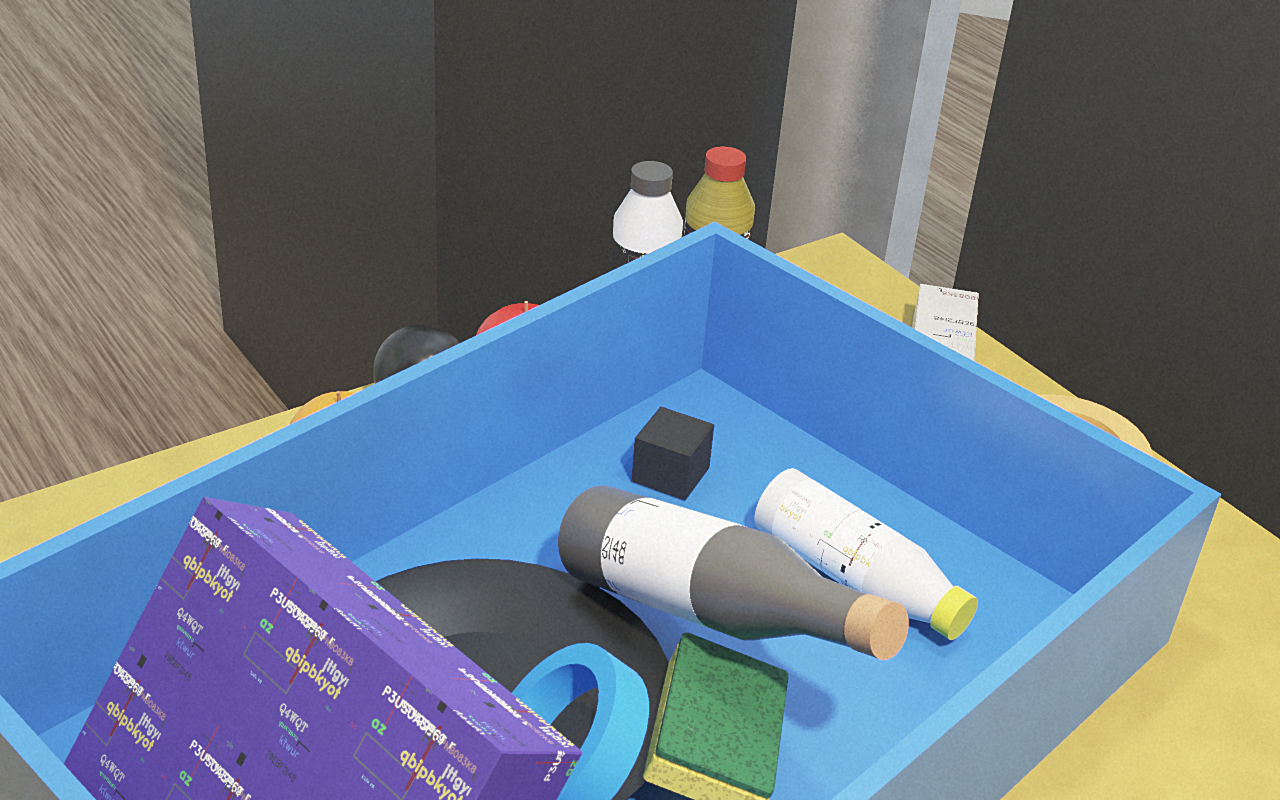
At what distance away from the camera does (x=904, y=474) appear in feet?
3.653

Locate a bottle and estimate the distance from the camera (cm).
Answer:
(861, 551), 100.6 cm

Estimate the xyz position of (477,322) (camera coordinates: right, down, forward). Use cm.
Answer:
(-20.4, -9.7, 205.8)

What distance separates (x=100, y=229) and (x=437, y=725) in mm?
2517

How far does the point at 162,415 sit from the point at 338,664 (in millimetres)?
1940

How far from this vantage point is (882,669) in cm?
98.2

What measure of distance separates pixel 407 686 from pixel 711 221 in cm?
58.6

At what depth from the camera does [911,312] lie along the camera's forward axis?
4.295 ft

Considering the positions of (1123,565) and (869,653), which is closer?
(869,653)

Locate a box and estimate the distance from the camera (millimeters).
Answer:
(300, 686), 753 millimeters

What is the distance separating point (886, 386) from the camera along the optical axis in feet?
3.586

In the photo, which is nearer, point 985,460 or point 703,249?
point 985,460

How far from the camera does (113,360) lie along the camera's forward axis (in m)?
2.690

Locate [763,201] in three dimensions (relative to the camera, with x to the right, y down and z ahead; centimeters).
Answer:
(16.9, -27.2, 224.7)

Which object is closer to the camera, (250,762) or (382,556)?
(250,762)

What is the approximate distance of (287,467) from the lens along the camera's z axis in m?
0.945

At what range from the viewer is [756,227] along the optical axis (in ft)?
7.438

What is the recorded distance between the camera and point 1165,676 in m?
0.997

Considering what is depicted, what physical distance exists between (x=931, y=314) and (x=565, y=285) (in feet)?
3.066
